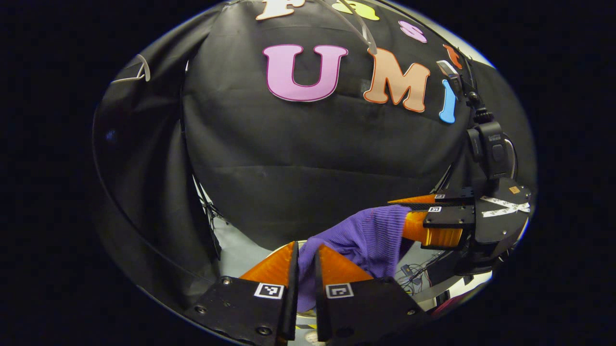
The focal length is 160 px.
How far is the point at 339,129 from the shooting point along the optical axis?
1.795ft

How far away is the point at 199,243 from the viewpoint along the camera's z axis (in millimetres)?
584

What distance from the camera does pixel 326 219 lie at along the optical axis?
83.4 centimetres

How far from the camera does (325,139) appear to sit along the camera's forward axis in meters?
0.568

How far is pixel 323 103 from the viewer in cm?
49.0

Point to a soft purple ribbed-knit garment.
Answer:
(370, 235)

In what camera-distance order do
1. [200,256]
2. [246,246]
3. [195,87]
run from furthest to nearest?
[246,246]
[200,256]
[195,87]

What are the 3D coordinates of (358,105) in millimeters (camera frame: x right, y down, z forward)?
(189, -295, 495)

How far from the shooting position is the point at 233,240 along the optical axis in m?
1.019

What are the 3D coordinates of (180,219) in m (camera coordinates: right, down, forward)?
(-0.546, 0.219, 0.468)

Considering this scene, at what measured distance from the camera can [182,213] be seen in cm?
48.7

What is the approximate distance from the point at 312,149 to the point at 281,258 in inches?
20.39

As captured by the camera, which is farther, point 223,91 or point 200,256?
point 200,256

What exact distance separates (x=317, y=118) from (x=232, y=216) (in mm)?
724

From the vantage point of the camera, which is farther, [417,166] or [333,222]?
[333,222]

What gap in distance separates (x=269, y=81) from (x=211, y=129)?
0.986 feet

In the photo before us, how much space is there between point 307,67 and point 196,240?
0.988m

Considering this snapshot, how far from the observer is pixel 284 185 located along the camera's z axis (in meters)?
0.671
